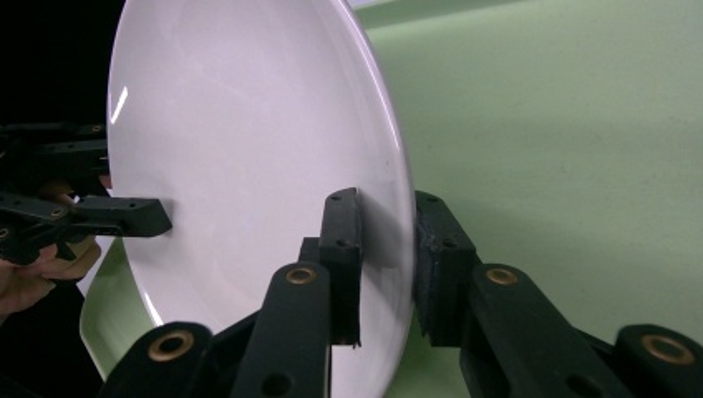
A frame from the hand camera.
Query: Estimate the distance that separates the surface at x=169, y=168 and the surface at x=632, y=218.
Result: Around 203 millimetres.
Query: Estimate the distance that separates the surface at x=412, y=372 and the surface at x=201, y=68.
Result: Around 156 millimetres.
Query: Estimate the distance that separates the surface at x=362, y=208 and the surface at x=214, y=365.
Result: Around 52 millimetres.
